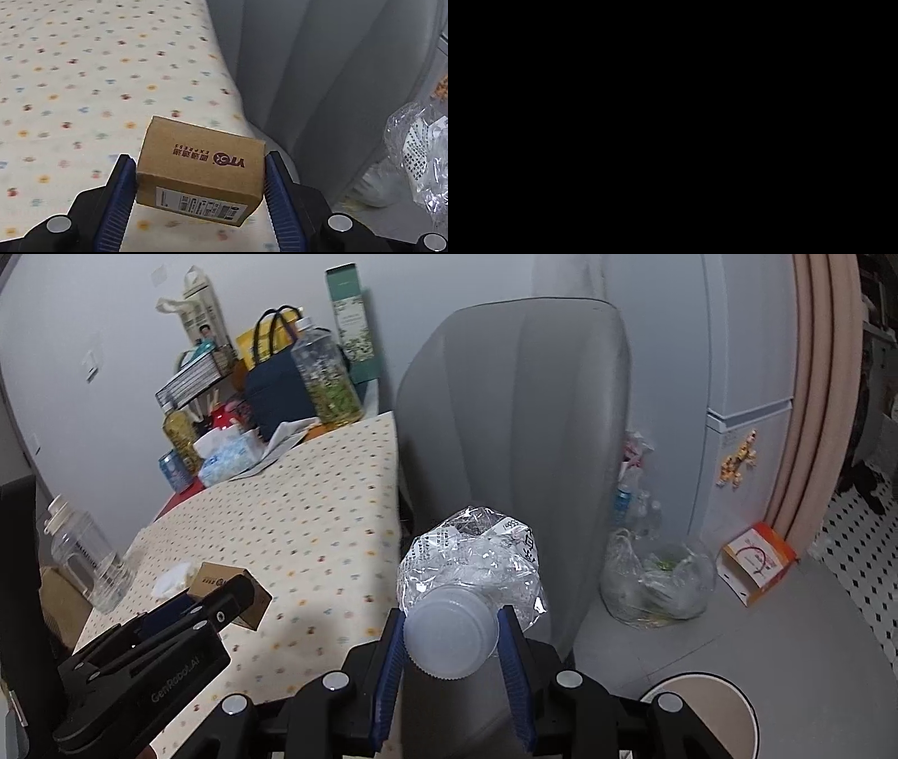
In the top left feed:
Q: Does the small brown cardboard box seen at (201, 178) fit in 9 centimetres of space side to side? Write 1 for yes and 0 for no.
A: 1
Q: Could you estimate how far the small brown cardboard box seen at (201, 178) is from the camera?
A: It's about 11.0 centimetres away.
